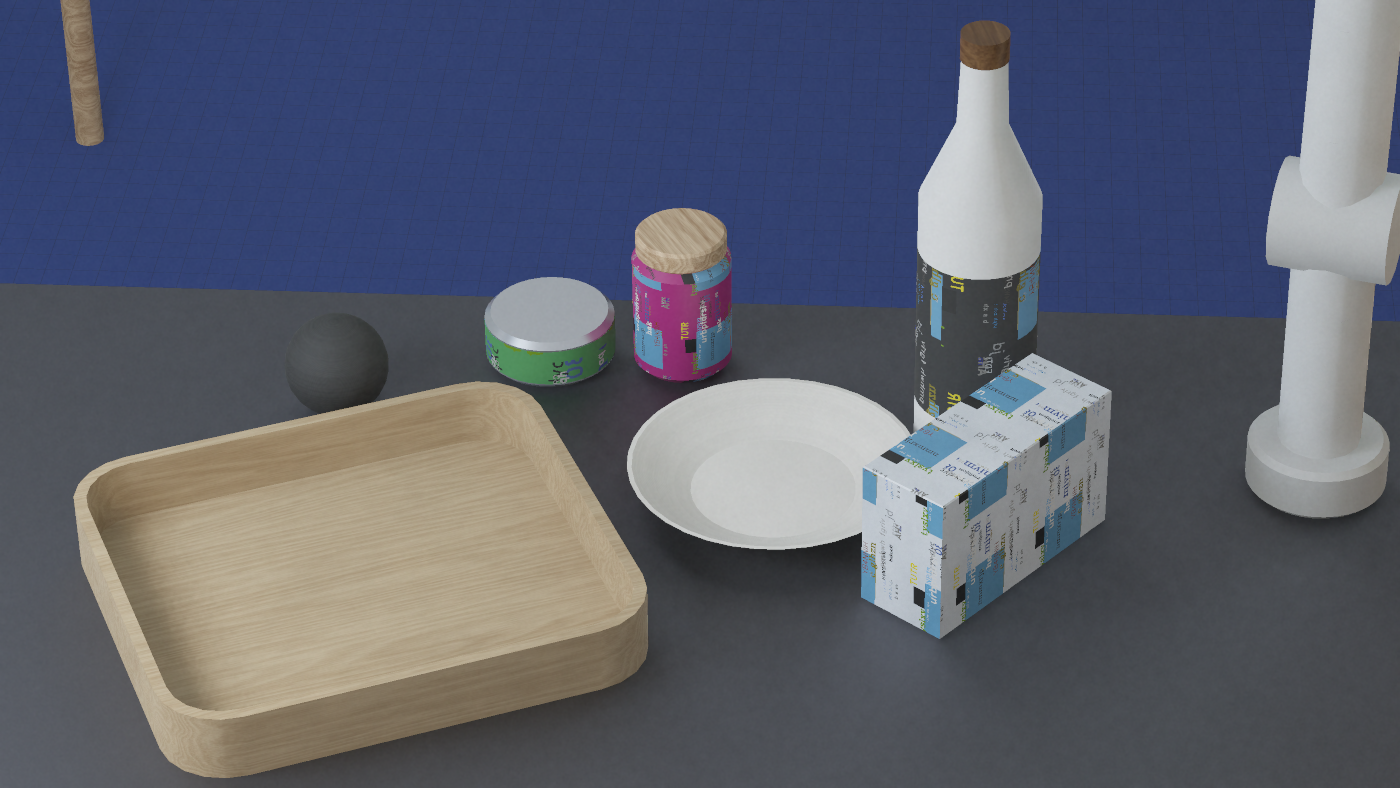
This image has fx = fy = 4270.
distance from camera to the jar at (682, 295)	2.73m
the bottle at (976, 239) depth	2.58m
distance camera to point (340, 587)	2.59m
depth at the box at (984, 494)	2.52m
